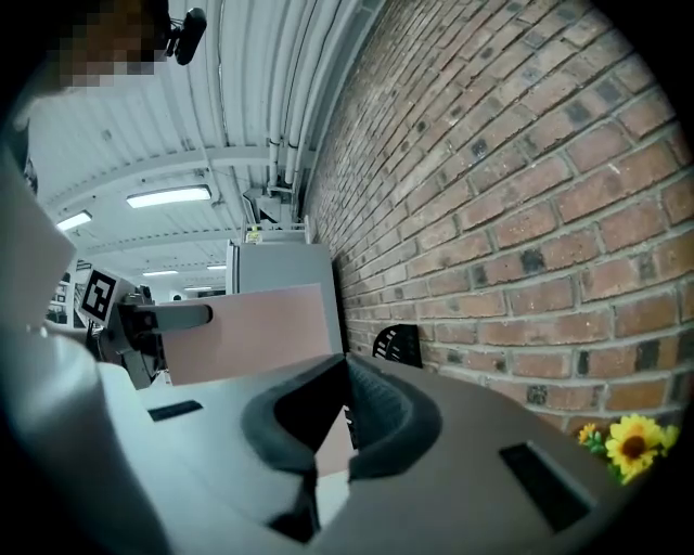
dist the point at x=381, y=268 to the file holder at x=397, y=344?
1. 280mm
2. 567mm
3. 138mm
1. 280mm
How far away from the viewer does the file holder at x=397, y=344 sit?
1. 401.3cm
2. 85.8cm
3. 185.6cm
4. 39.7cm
4. 39.7cm
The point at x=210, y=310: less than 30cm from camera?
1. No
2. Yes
2. Yes
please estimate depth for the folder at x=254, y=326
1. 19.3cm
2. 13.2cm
1. 19.3cm
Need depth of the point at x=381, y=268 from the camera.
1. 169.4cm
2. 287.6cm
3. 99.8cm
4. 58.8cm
4. 58.8cm
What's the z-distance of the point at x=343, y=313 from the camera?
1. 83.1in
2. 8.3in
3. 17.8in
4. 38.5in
4. 38.5in
